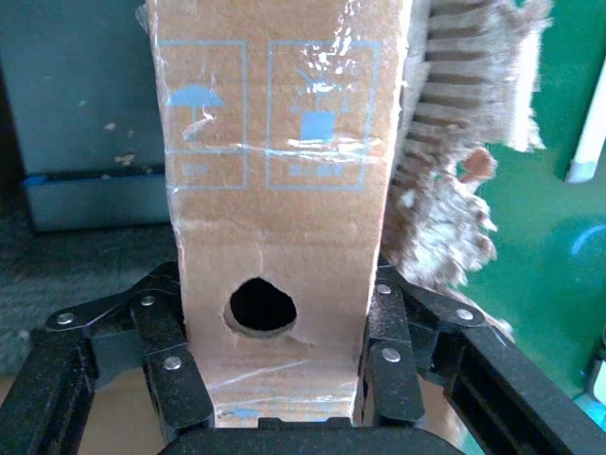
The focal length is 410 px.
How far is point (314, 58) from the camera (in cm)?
8.4
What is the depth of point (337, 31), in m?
0.082
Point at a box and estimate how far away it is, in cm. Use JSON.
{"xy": [278, 70], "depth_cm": 8.5}
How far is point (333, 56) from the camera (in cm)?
8.4
